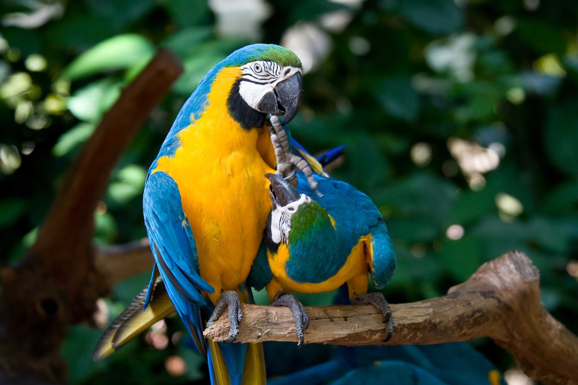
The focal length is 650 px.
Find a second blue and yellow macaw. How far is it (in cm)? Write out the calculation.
Pixel: (323, 245)
Edges: (267, 176), (392, 319)
Size in the image = √((392 - 267)² + (319 - 176)²) = 190 px
Actual size ≈ 27.0 cm
Distance from the camera = focal length · actual size / size in the image = 650 · 27.0 / 190 = 92.4 cm
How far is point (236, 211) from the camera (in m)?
0.890
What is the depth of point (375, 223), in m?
0.941
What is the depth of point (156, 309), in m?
1.023
